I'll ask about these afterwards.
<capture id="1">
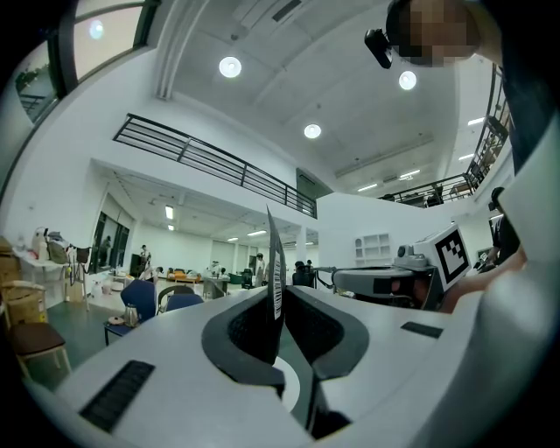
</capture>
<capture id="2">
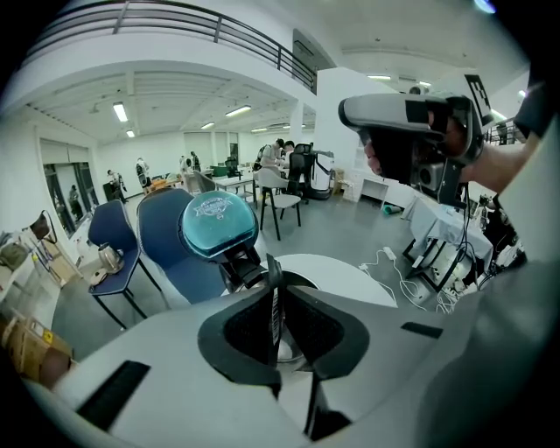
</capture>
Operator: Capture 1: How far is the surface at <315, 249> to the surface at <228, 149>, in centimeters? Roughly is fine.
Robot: I'd say 673 centimeters.
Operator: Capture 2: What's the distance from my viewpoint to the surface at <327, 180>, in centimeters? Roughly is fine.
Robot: About 308 centimeters from the camera.
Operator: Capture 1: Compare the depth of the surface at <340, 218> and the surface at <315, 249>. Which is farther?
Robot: That would be the surface at <315, 249>.
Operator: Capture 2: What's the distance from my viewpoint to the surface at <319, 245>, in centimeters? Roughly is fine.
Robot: It's roughly 173 centimeters from the lens.
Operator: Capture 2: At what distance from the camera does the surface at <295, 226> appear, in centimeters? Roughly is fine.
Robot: Somewhere near 211 centimeters.
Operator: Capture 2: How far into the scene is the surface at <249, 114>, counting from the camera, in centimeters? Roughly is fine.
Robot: The camera is 435 centimeters from the surface at <249, 114>.
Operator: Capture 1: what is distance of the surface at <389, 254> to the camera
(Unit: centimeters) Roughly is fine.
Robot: 305 centimeters or so.
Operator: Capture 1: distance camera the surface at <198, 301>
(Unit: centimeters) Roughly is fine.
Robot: It's roughly 105 centimeters from the lens.
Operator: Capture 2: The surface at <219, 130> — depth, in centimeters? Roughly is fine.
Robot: It's roughly 562 centimeters from the lens.
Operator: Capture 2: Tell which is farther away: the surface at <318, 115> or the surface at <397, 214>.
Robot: The surface at <318, 115>.
